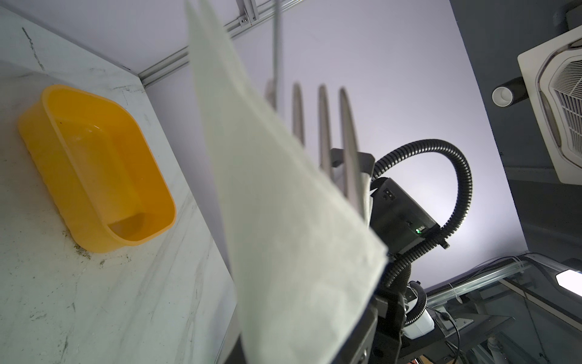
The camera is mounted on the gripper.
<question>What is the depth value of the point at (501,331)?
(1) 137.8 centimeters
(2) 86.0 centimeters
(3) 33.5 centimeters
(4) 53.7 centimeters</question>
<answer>(4)</answer>
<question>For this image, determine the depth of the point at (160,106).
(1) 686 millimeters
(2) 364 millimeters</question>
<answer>(1)</answer>
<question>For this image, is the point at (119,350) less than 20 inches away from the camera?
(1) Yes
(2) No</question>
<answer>(1)</answer>
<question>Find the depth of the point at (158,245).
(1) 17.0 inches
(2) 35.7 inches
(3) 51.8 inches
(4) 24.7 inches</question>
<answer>(1)</answer>
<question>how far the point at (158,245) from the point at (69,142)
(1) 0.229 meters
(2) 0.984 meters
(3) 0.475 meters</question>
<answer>(1)</answer>
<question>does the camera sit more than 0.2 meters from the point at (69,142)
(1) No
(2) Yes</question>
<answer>(2)</answer>
